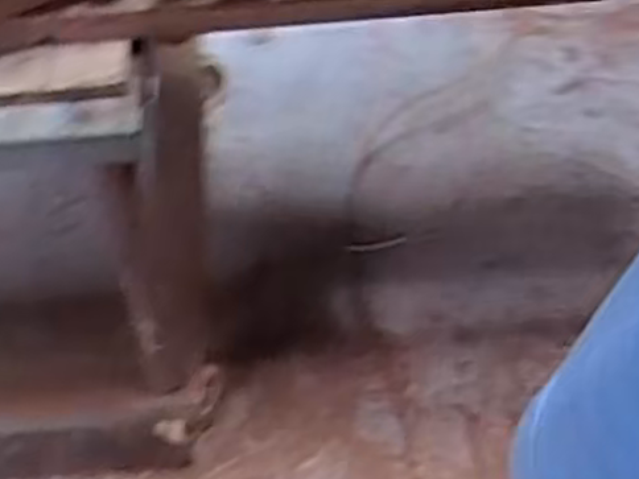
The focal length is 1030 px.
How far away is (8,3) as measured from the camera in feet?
3.11

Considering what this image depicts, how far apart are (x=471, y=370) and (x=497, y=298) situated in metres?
0.14

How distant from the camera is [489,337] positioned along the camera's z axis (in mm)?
1623

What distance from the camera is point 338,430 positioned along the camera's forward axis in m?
1.55

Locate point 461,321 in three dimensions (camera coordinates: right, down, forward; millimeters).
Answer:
(225, 129, 1644)

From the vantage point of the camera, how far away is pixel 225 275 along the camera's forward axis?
1.70m

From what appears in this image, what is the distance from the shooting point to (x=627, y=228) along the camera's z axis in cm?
171.2

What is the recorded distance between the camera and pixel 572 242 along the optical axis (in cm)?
172.1

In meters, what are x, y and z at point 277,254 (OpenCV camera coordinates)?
(-0.070, 0.024, 1.737)

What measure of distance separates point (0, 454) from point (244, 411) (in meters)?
0.38

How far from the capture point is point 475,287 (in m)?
1.69

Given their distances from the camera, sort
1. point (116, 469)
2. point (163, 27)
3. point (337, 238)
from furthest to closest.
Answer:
point (337, 238) → point (116, 469) → point (163, 27)

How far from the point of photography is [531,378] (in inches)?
63.06

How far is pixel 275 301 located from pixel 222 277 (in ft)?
0.33

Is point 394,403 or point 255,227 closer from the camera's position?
point 394,403

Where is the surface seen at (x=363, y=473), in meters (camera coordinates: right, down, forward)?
(0.064, 0.338, 1.512)

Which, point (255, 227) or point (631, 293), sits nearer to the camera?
point (631, 293)

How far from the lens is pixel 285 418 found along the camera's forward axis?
1572 millimetres

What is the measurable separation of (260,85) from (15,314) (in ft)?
2.03

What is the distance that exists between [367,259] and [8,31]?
34.66 inches

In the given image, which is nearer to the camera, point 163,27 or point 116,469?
point 163,27

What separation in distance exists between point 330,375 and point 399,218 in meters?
0.33

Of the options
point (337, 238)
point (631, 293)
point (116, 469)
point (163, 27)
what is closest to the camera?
point (631, 293)
